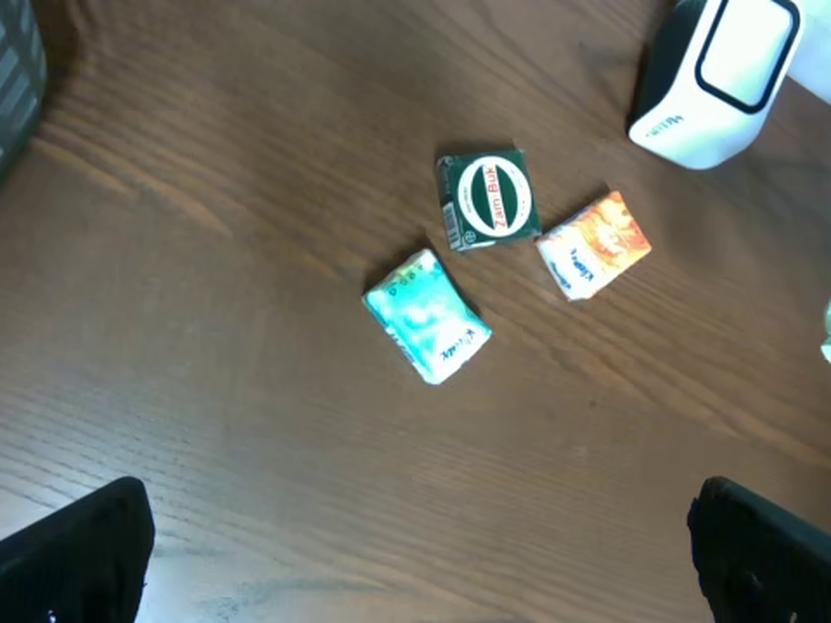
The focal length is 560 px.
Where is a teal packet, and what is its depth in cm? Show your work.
Pixel: (437, 329)
Edge pixels: (393, 271), (464, 363)
Size in pixels = sqrt((464 - 393)^2 + (363 - 271)^2) = 116 px
Real size ≈ 7.6 cm
Distance from the camera = focal length * real size / size in pixels = 560 * 7.6 / 116 = 36.7 cm
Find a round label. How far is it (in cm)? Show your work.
Pixel: (494, 189)
Edge pixels: (466, 168), (521, 223)
Size in pixels = sqrt((521 - 466)^2 + (223 - 168)^2) = 78 px
Real size ≈ 5.5 cm
Distance from the camera = focal length * real size / size in pixels = 560 * 5.5 / 78 = 39.5 cm
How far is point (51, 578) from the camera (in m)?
0.070
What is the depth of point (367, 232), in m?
0.387
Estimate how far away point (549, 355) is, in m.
0.426
